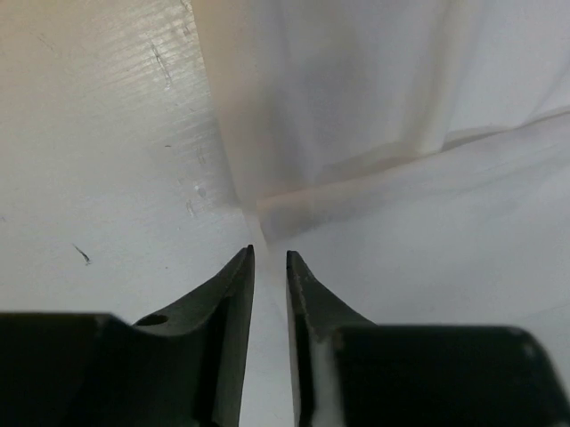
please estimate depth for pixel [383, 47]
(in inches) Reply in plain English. The distance between the lens and pixel [383, 47] is 5.7 inches.
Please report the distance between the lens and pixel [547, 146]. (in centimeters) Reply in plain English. Looking through the camera, pixel [547, 146] is about 16.8 centimeters away.
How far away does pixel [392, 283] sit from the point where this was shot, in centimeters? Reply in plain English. The distance between the lens and pixel [392, 283] is 20.3 centimeters.
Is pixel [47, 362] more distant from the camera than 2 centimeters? yep
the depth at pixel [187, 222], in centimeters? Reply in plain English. The camera is separated from pixel [187, 222] by 17.5 centimeters.
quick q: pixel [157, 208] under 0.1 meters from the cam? nope
